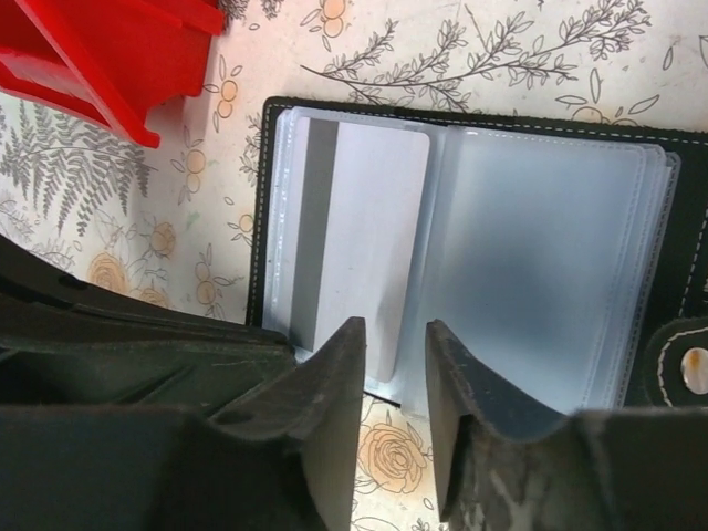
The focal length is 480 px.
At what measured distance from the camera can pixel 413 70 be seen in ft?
0.545

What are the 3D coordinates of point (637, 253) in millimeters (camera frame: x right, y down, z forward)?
(76, -3, 121)

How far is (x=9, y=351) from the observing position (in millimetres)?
153

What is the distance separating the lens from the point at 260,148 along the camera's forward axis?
0.193 m

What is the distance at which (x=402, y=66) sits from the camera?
16.9cm

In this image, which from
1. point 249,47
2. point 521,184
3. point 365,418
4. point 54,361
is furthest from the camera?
point 249,47

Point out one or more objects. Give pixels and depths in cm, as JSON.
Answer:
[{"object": "snap strap", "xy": [703, 358], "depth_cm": 9.5}, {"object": "grey-white credit card", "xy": [372, 237], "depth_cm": 16.6}]

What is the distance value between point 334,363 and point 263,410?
0.028 metres

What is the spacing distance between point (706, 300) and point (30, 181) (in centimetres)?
36.0

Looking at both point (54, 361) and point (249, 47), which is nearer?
point (54, 361)

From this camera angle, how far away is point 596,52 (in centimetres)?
13.3

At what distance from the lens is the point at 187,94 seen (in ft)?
0.723

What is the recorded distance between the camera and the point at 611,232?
0.126 meters

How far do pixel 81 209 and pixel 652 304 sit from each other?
289 mm

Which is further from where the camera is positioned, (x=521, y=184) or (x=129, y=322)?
(x=129, y=322)

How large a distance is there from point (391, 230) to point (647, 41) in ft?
0.305

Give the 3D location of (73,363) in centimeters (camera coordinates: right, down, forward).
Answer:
(-9.1, 3.2, 16.3)

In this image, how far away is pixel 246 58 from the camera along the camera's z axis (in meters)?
0.210
